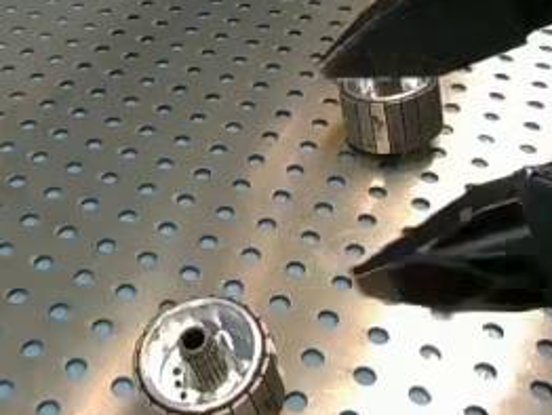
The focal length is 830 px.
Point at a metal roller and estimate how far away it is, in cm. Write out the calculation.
Position in the image: (207, 371)
Edges: (154, 412), (273, 340)
Apparent size = √((273 - 154)² + (412 - 340)²) = 139 px
True size ≈ 3.6 cm
Depth = focal length · true size / apparent size = 830 · 3.6 / 139 = 21.5 cm
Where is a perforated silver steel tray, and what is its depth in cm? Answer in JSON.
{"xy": [72, 28], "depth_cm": 39.9}
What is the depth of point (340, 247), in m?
0.278
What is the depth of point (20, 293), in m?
0.269
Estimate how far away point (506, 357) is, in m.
0.240
